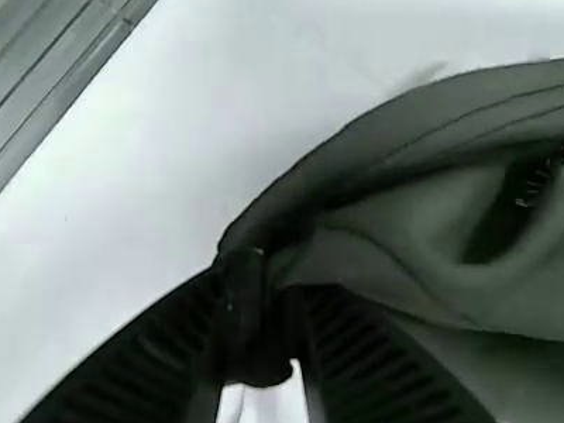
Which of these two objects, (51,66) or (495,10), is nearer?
(495,10)

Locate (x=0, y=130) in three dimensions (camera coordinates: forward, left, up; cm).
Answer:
(36.3, 15.8, 4.6)

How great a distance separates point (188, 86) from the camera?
33.7cm

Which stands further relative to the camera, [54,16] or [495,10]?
[54,16]

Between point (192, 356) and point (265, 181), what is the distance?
21.3 cm

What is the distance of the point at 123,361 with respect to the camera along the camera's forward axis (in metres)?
0.100

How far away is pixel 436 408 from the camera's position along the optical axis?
90 mm

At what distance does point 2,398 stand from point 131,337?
0.269 metres

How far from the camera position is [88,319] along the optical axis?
0.329 metres

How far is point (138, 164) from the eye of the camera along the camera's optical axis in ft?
1.106

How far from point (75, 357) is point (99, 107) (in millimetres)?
132

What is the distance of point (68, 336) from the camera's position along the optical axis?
1.084ft

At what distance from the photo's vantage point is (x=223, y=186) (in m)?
0.319

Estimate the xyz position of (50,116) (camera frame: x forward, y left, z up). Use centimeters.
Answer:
(36.3, 13.1, 5.4)

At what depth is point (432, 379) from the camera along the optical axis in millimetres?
96

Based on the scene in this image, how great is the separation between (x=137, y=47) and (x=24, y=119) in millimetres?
77
